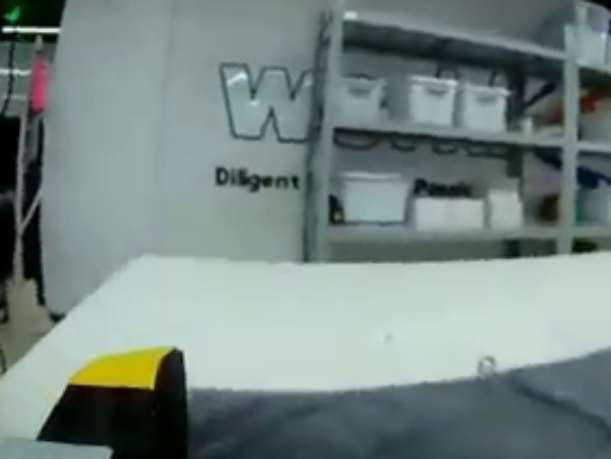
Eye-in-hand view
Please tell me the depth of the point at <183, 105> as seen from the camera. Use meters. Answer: 2.937
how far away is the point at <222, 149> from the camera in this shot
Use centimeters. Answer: 302.1
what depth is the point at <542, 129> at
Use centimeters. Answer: 324.4
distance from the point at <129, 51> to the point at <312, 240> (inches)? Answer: 69.1
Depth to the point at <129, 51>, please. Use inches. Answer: 110.3
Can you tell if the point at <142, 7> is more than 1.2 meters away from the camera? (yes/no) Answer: Yes.
